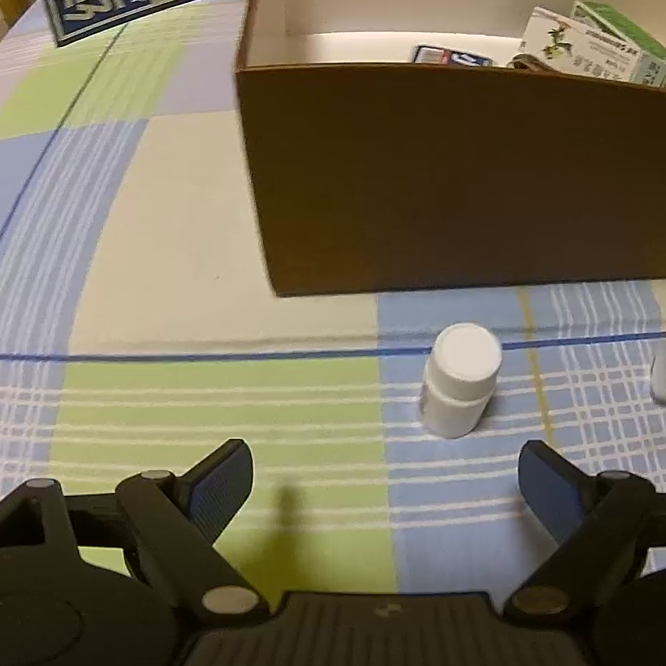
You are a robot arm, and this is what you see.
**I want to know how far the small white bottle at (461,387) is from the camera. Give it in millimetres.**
Somewhere near 182 mm.

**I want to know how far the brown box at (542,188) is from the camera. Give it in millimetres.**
Somewhere near 194 mm.

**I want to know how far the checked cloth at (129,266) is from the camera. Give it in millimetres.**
Somewhere near 245 mm.

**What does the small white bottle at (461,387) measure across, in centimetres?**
It's about 2.7 cm across.

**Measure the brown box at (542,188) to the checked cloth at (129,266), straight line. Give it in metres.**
It's about 0.197 m.

